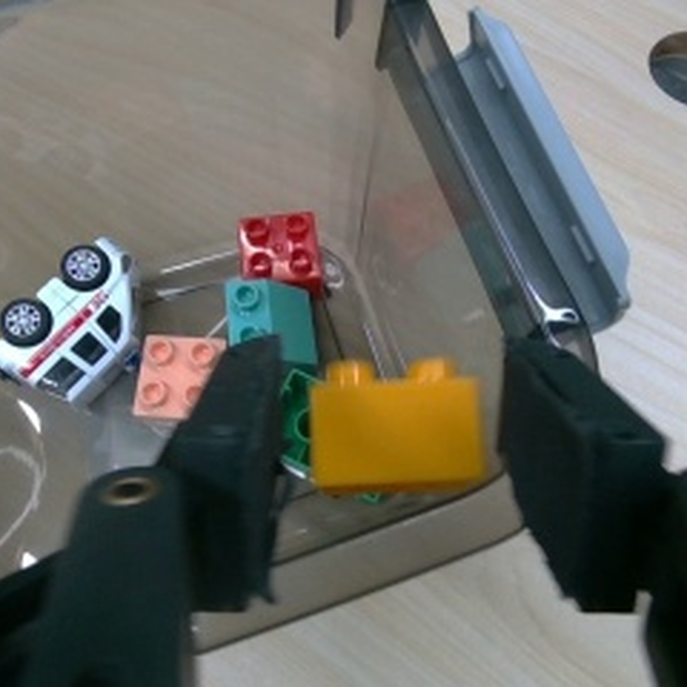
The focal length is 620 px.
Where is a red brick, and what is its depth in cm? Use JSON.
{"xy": [281, 250], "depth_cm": 25.1}
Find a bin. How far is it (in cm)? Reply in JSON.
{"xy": [493, 173], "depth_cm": 14.0}
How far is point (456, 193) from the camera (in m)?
0.148
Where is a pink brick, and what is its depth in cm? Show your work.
Position in the image: (176, 376)
Opposite edges: (171, 419), (185, 337)
Apparent span = √((185 − 171)² + (419 − 337)²) = 83 px
Physical span ≈ 3.1 cm
Depth = focal length × physical span / apparent span = 620 × 3.1 / 83 = 23.2 cm
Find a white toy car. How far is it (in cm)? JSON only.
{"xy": [64, 330], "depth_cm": 21.8}
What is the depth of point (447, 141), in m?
0.145
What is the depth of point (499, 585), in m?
0.229
